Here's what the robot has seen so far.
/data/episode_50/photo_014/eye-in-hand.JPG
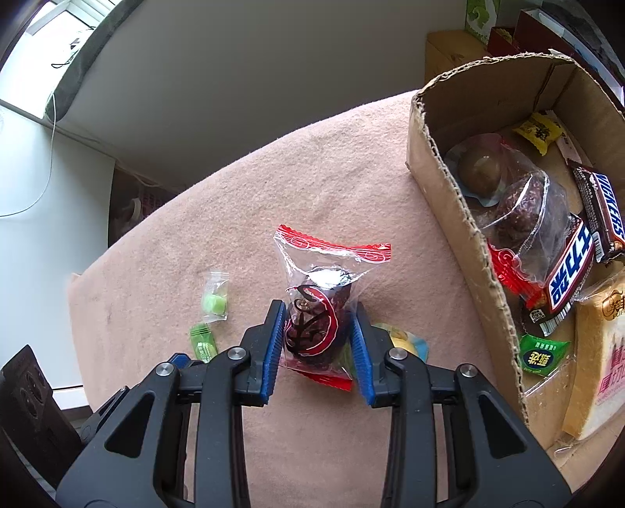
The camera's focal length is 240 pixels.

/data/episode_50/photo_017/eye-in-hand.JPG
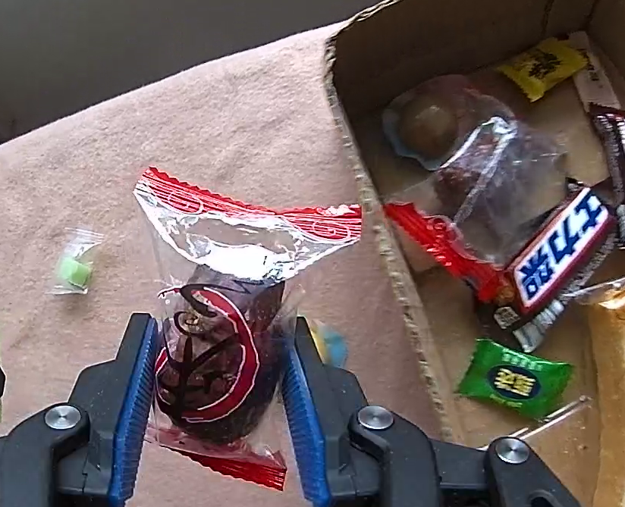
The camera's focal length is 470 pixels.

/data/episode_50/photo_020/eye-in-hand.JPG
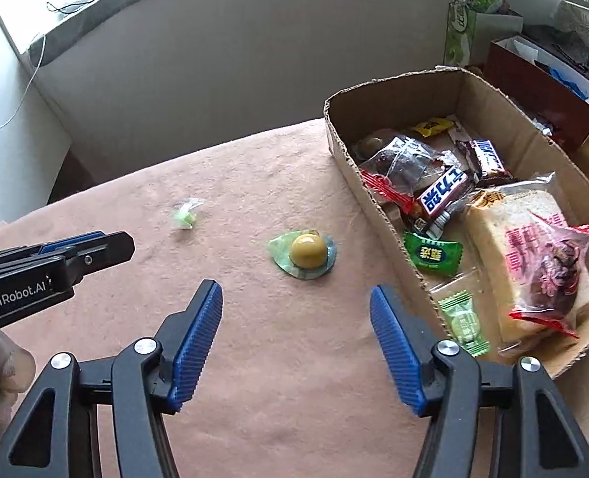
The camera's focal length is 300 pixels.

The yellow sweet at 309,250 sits 0.225 meters from the camera.
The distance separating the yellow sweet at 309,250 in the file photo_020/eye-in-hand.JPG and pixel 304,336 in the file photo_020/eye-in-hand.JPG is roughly 0.064 meters.
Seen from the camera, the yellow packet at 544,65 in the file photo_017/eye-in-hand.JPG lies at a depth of 0.194 meters.
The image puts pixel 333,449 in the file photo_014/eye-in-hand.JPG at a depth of 0.121 meters.
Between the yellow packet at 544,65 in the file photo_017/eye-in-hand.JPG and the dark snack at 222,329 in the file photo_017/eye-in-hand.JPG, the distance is 0.195 meters.
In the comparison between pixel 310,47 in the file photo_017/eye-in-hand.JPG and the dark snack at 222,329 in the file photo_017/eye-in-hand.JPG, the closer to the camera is the dark snack at 222,329 in the file photo_017/eye-in-hand.JPG.
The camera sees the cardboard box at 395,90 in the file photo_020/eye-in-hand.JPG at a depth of 0.250 meters.
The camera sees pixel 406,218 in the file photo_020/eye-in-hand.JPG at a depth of 0.224 meters.
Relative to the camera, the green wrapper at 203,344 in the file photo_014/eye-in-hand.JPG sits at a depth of 0.147 meters.
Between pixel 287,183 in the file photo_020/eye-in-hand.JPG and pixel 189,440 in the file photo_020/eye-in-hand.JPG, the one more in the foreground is pixel 189,440 in the file photo_020/eye-in-hand.JPG.
